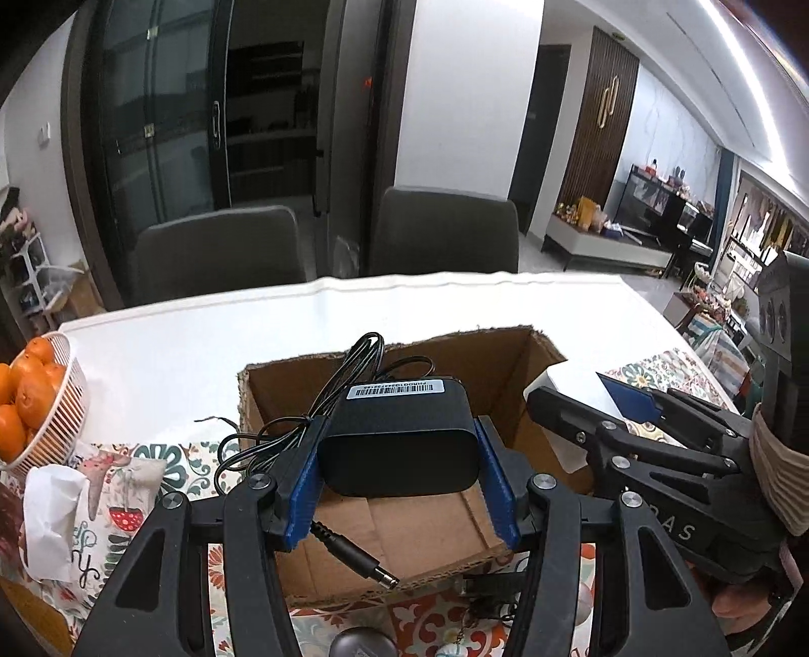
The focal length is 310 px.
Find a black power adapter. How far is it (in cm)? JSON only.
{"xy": [397, 438], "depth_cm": 8.6}
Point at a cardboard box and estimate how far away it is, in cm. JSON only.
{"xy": [425, 539], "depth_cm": 23.9}
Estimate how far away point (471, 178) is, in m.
1.265
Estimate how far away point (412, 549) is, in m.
0.230
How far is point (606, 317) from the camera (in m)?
0.556
